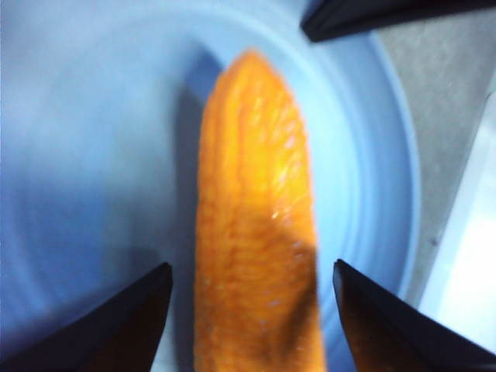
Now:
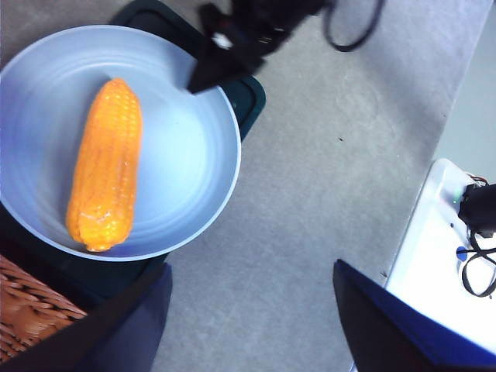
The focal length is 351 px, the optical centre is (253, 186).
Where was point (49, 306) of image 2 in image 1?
out of view
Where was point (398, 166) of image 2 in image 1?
[450, 99]
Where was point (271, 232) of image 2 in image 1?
hidden
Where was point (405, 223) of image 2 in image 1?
[459, 174]
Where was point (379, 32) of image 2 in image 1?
out of view
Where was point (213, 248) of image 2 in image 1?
hidden
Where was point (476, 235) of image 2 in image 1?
out of view
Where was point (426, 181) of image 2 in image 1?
[482, 120]
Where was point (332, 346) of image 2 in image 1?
hidden
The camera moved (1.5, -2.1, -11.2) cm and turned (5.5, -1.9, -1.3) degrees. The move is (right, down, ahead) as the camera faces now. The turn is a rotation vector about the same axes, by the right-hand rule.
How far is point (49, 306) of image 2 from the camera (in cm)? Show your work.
Same point in image 1: out of view, so can't triangulate
Estimated depth ~ 23.0 cm
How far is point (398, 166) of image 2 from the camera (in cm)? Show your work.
Same point in image 1: (450, 99)
Lens distortion: small
With the camera's turn undone = (450, 99) rotated by (-5.5, 1.9, 1.3) degrees = (463, 137)
Disparity in x = 463 - 398 = 65 px
Pixels from centre = 463 - 253 = 210 px
Depth = (focal length * move right - pixels from centre * move ahead) / disparity = (351 * 1.5 - 210 * (-11.2)) / 65 = (526.5 - (-2352)) / 65 = 2878.5 / 65 = 44.3 cm
